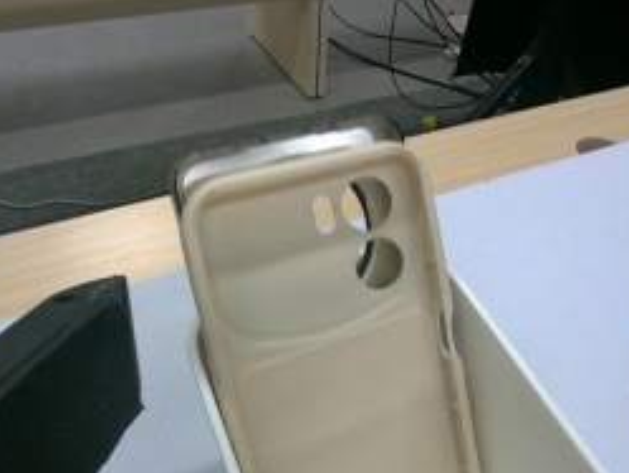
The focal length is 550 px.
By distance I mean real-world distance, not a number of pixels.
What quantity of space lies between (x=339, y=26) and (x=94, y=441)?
2311 mm

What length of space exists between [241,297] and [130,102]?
1767 millimetres

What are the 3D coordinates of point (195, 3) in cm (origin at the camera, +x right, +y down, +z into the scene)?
(-31.4, -62.1, 150.0)

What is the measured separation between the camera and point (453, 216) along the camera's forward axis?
36.8 centimetres

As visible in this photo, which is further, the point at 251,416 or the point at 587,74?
the point at 587,74

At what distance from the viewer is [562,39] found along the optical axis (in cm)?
136.0

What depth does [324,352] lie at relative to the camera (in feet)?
0.588

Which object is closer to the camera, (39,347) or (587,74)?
(39,347)

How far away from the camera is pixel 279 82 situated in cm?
191.0

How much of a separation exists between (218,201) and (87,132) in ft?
5.390

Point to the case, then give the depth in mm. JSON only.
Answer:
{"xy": [342, 362], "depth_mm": 181}

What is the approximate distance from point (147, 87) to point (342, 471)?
6.101ft

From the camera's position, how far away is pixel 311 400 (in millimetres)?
178

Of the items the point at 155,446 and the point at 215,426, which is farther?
the point at 155,446

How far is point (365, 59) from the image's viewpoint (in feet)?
6.721

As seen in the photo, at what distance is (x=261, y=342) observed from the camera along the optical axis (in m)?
0.171

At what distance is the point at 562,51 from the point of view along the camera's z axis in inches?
54.63

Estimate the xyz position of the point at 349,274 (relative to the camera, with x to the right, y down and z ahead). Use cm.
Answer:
(1.2, 1.3, 18.1)
